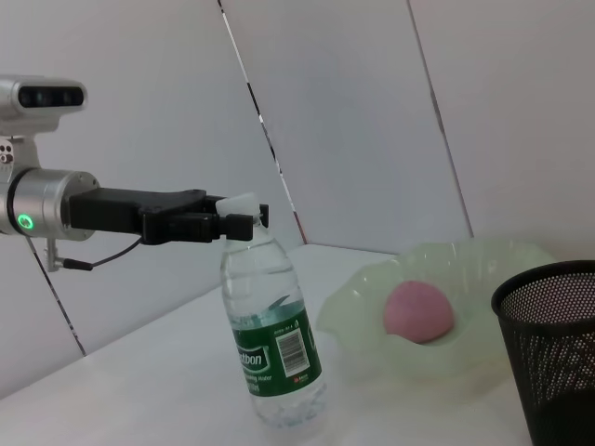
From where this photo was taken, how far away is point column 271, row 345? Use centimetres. approx. 42 cm
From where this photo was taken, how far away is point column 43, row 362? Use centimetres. approx. 80 cm
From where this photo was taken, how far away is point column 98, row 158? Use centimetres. approx. 82 cm
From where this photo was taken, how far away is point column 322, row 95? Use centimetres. approx. 77 cm
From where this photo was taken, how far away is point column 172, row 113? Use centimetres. approx. 87 cm
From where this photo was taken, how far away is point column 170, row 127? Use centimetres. approx. 87 cm
